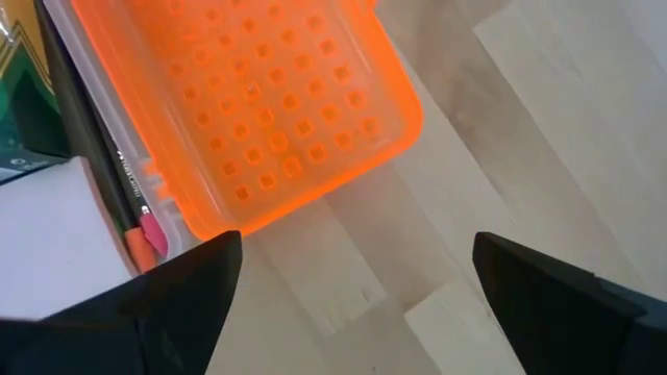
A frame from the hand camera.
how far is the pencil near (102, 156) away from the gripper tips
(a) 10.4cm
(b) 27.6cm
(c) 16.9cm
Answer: (c) 16.9cm
